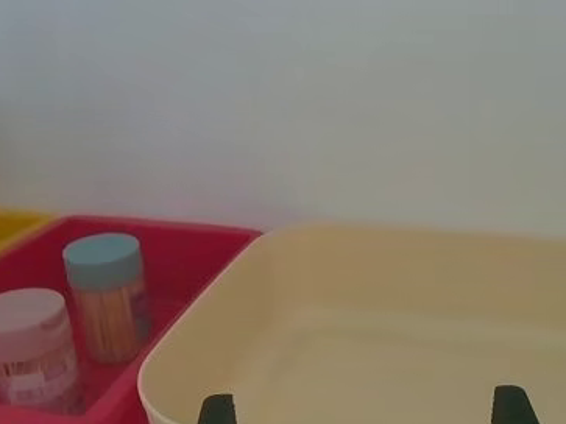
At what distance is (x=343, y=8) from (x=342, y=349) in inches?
9.38

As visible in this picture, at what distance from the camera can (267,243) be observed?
45.3cm

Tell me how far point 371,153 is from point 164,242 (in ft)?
0.584

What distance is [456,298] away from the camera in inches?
17.85

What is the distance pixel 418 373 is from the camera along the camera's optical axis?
1.342 ft

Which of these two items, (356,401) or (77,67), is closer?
(356,401)

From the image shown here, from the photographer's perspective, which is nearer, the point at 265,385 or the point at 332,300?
the point at 265,385

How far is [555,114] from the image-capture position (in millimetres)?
408

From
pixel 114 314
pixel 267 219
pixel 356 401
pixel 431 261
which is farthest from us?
pixel 267 219

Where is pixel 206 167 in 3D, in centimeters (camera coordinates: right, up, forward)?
(-5.9, 3.4, 49.8)

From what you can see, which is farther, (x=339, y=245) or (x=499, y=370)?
(x=339, y=245)

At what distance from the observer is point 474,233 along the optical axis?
1.440 feet

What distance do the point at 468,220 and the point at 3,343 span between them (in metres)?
0.314

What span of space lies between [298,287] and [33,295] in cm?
19.3

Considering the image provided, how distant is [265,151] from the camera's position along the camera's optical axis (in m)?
0.479

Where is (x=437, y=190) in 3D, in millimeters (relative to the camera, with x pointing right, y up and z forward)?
(114, 15, 449)

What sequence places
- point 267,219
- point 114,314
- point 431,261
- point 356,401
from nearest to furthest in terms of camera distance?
1. point 356,401
2. point 114,314
3. point 431,261
4. point 267,219

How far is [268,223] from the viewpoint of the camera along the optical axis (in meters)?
0.497

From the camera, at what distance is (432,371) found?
0.410 m

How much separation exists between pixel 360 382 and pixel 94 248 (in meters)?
0.200

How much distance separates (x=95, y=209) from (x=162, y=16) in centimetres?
17.3

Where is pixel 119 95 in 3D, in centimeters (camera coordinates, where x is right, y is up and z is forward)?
(-12.6, 8.9, 50.1)

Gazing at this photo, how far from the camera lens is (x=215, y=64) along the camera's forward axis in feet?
1.539
